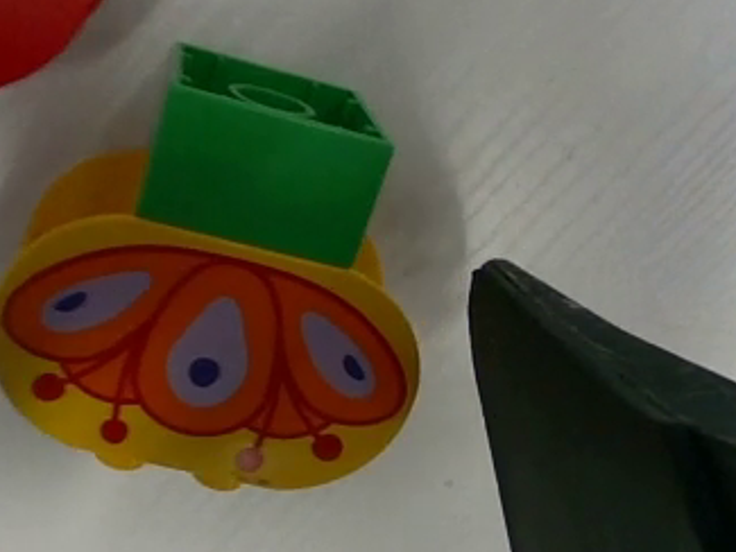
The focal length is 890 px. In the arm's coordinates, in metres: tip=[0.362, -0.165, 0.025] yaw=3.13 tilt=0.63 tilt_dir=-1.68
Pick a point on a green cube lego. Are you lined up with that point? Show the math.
Green cube lego: at (263, 154)
Where the gripper would land if it went straight down: (216, 277)
Error right in the image ≈ 0.006 m
Error up in the image ≈ 0.027 m
Image right, in the arm's axes = (cos(yaw), sin(yaw)) = (cos(3.13), sin(3.13)) = (-1.000, 0.012)
Image up, in the arm's axes = (-sin(yaw), cos(yaw)) = (-0.012, -1.000)
Move = error right · image right + error up · image up = 0.006 · (-1.000, 0.012) + 0.027 · (-0.012, -1.000) = (-0.006, -0.027) m
Goal = tip + move = (0.362, -0.165) + (-0.006, -0.027) = (0.356, -0.192) m
Length of the move = √((-0.006)² + (-0.027)²) = 0.028 m
Lined up (within 0.02 m)? 0.028 ≥ 0.02, so no
